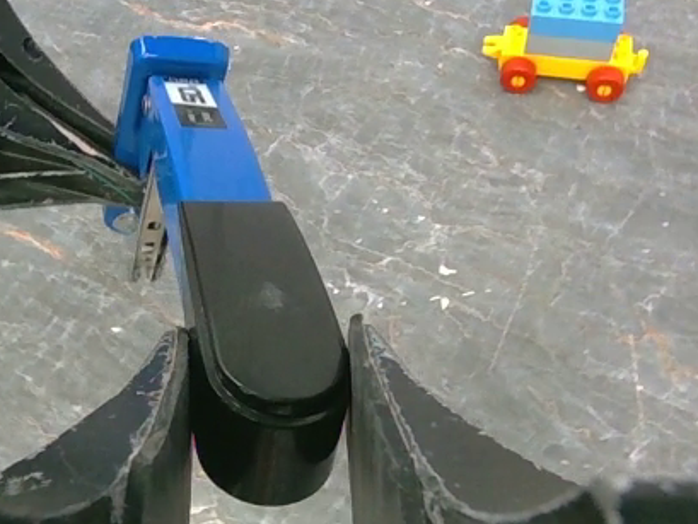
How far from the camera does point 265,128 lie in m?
0.583

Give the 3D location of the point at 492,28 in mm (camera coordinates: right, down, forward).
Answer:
(119, -198, 635)

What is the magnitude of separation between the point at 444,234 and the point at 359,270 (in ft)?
0.217

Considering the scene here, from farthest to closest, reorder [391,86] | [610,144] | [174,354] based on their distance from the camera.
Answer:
[391,86]
[610,144]
[174,354]

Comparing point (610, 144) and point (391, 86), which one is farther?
point (391, 86)

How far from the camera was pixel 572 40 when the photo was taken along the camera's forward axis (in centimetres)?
55.7

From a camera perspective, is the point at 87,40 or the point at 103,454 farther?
the point at 87,40

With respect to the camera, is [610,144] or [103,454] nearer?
[103,454]

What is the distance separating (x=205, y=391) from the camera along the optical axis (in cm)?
12.5

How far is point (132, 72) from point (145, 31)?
0.458m

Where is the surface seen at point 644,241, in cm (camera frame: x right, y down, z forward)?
(19.7, -1.4, 51.6)

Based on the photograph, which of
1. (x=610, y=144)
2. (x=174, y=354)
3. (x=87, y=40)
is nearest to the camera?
(x=174, y=354)

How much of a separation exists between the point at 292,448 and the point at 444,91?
0.510m

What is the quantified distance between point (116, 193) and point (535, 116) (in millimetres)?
375

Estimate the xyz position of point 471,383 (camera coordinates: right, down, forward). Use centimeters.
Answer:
(7.4, 7.5, 46.4)

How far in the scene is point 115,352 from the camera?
48.1 cm

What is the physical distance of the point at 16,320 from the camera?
496 millimetres

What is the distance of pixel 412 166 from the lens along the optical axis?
21.96 inches

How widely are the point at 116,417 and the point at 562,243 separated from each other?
460 millimetres

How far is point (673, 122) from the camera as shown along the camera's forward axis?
572mm

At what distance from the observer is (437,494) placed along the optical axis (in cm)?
6.9

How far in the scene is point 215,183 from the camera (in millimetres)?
184

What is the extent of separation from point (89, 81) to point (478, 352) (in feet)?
1.313
